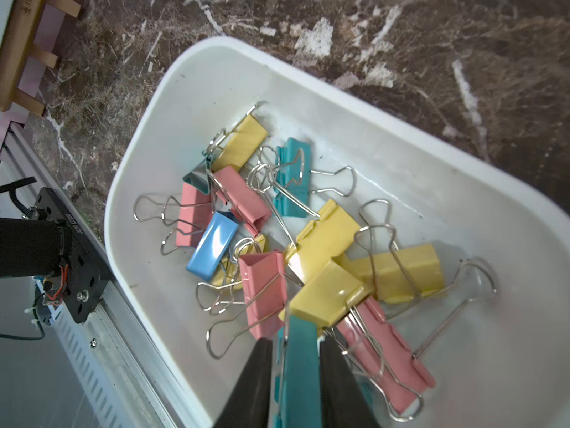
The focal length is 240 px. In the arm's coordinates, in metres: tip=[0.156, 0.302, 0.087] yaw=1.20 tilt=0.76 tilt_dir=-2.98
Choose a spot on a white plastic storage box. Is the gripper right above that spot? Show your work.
White plastic storage box: at (523, 361)
Where the gripper would land: (321, 329)
Error right in the image ≈ 0.081 m
Error up in the image ≈ -0.001 m
Image right, in the arm's axes = (cos(yaw), sin(yaw)) = (cos(1.20), sin(1.20)) = (0.362, 0.932)
Image up, in the arm's axes = (-sin(yaw), cos(yaw)) = (-0.932, 0.362)
Move = error right × image right + error up × image up = 0.081 × (0.362, 0.932) + (-0.001) × (-0.932, 0.362) = (0.030, 0.075) m
Target = tip + move = (0.156, 0.302) + (0.030, 0.075) = (0.186, 0.377) m
Distance to move = √(0.030² + 0.075²) = 0.081 m
Lined up (within 0.02 m)? 0.081 ≥ 0.02, so no
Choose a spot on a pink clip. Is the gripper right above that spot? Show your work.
Pink clip: at (262, 266)
Where the gripper would land: (321, 329)
Error right in the image ≈ -0.035 m
Error up in the image ≈ 0.029 m
Image right, in the arm's axes = (cos(yaw), sin(yaw)) = (cos(1.20), sin(1.20)) = (0.362, 0.932)
Image up, in the arm's axes = (-sin(yaw), cos(yaw)) = (-0.932, 0.362)
Move = error right × image right + error up × image up = -0.035 × (0.362, 0.932) + 0.029 × (-0.932, 0.362) = (-0.040, -0.022) m
Target = tip + move = (0.156, 0.302) + (-0.040, -0.022) = (0.116, 0.280) m
Distance to move = √((-0.040)² + (-0.022)²) = 0.046 m
Lined up (within 0.02 m)? 0.046 ≥ 0.02, so no
